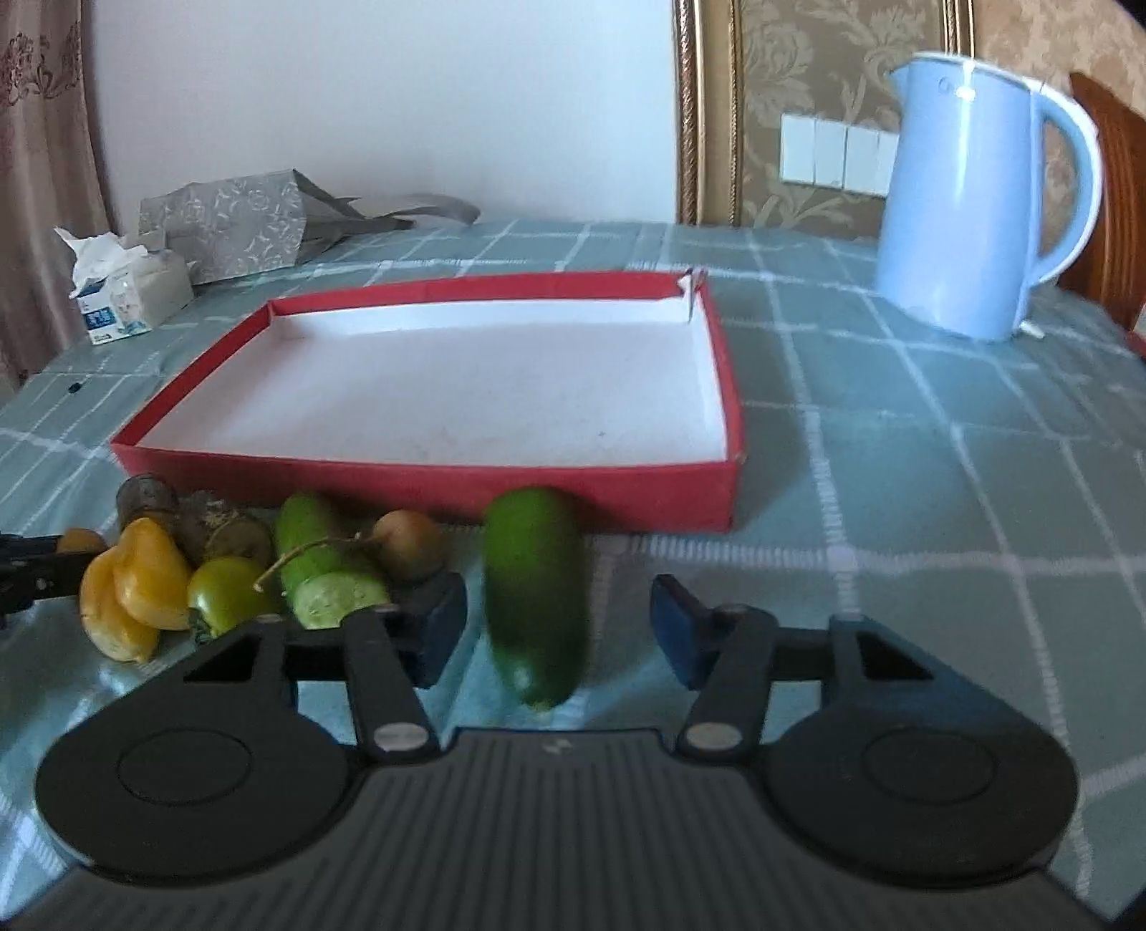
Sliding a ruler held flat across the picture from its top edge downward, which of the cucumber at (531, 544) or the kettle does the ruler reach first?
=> the kettle
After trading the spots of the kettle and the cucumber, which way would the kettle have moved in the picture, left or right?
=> left
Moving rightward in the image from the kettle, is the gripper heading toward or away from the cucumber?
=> away from
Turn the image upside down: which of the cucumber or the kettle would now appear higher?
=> the cucumber
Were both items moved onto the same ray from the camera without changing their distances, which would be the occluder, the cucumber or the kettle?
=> the cucumber
